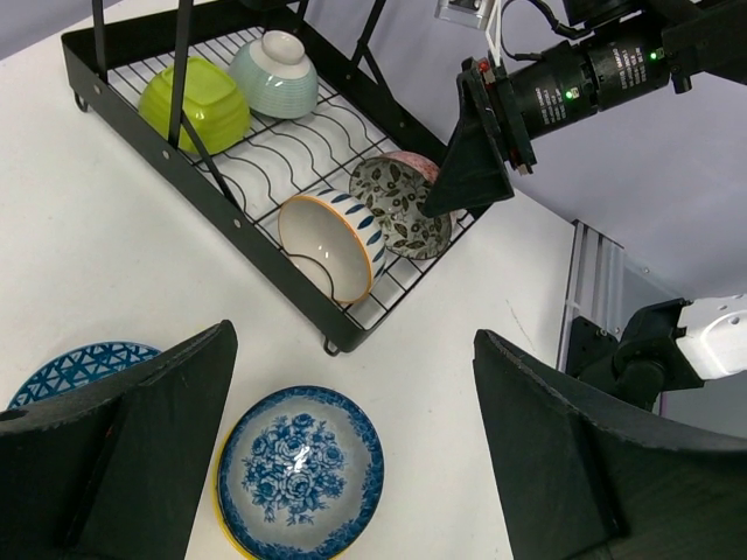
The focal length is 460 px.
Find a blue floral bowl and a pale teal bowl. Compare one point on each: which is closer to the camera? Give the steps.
Blue floral bowl: at (300, 473), depth ~ 36.2 cm
Pale teal bowl: at (278, 72), depth ~ 51.6 cm
Compare the depths: 36.2 < 51.6
Answer: blue floral bowl
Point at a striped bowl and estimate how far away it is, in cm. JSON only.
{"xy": [334, 243], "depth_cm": 43.6}
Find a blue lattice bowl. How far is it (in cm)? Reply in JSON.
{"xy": [83, 364], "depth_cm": 31.6}
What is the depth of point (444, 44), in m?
0.595
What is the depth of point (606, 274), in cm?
67.5
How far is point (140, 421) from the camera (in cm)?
9.0
